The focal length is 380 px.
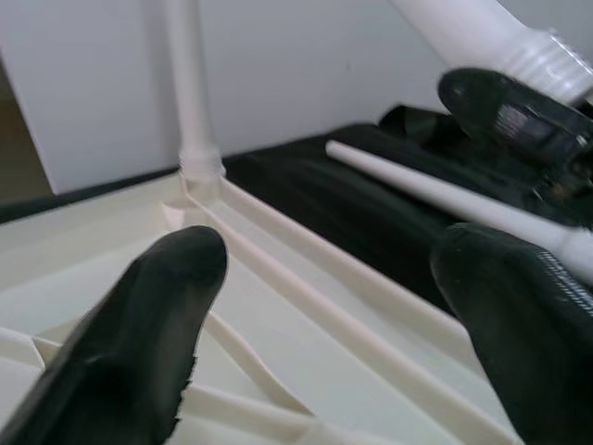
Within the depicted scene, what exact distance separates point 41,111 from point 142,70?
12.3cm

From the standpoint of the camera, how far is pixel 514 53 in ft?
0.591

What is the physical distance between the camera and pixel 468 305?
0.278 feet

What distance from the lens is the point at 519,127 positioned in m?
0.164

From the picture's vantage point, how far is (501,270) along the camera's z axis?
2.91 inches

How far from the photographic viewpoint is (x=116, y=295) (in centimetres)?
6.5

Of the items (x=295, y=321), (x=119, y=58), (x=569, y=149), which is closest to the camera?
(x=569, y=149)

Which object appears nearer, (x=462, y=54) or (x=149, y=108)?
(x=462, y=54)

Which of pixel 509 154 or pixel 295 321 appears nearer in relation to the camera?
pixel 509 154

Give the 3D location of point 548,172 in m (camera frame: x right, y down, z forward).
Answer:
(0.110, -0.020, 0.164)

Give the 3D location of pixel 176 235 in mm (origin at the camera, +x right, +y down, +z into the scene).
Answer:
(-28, 4, 90)

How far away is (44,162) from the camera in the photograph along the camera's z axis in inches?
17.80

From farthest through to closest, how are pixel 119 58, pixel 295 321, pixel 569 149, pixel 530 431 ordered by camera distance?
1. pixel 119 58
2. pixel 295 321
3. pixel 569 149
4. pixel 530 431

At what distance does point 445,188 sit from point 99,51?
443mm

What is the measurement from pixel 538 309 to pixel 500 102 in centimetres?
13.3

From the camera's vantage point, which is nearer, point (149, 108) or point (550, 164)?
point (550, 164)

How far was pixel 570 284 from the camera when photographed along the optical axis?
0.215 feet

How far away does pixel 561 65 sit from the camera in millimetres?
174

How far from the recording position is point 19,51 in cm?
40.6

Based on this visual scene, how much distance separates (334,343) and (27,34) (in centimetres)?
44.5

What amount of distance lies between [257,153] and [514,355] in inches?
21.70

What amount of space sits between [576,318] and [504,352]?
0.017 m

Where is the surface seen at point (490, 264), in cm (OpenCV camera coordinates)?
(4.0, 0.9, 7.7)
